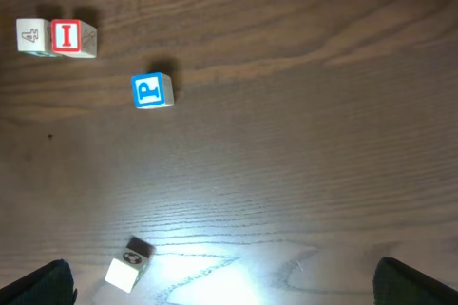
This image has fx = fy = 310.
To bring the tool in line with the pale cube at (128,264), nudge it left.
The green-faced cube at (32,35) is positioned to the gripper's left.
Projected onto the approach axis, the distance from the fingertips to the green-faced cube at (32,35) comes to 25.2 cm.
